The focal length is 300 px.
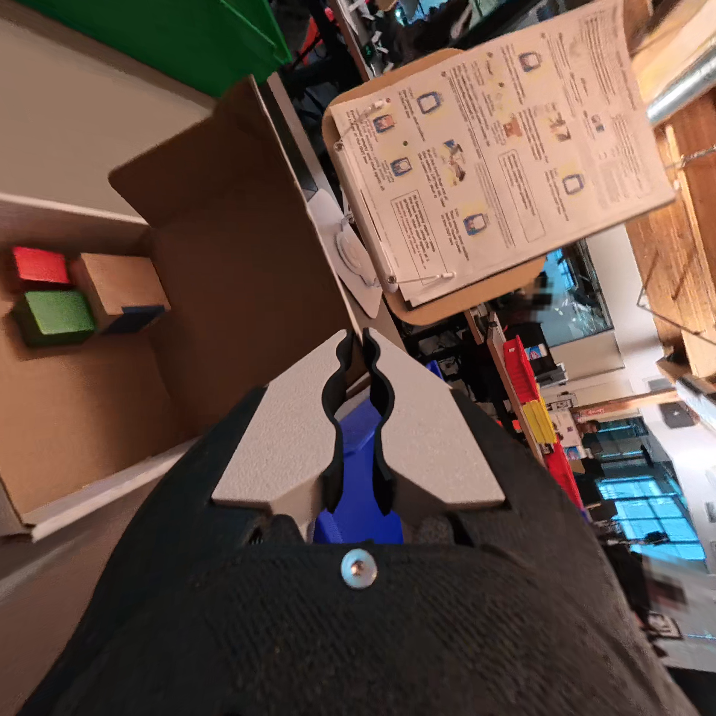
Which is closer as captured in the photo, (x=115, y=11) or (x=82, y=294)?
(x=82, y=294)

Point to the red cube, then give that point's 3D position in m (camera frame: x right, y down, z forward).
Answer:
(40,265), at (-0.181, -0.053, 0.172)

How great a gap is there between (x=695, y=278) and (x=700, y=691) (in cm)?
599.0

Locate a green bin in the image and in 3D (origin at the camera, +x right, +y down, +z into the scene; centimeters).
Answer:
(173, 31), at (-17.5, -31.0, 28.8)

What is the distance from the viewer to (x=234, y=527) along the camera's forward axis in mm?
59

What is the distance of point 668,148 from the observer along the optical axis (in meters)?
4.194

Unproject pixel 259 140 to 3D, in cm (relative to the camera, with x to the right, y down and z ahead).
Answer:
(-5.1, -11.4, 15.9)

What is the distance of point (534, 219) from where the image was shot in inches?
16.88

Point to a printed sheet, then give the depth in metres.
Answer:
(497, 153), 0.422 metres

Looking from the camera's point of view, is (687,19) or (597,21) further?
(687,19)

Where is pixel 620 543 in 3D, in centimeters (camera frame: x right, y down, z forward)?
(259.9, 183.4, 300.0)

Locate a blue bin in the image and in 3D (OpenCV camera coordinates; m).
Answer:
[356, 485], at (-0.002, 0.158, 0.374)

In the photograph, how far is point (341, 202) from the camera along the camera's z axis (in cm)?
93.6

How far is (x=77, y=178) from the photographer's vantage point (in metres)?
0.226

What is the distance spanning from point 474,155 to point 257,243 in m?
0.393

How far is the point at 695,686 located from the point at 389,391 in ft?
26.025

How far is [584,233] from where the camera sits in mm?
433

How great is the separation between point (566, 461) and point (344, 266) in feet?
7.225

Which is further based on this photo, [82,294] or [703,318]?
[703,318]

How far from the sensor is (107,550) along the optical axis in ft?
0.574

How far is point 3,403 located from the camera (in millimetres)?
160
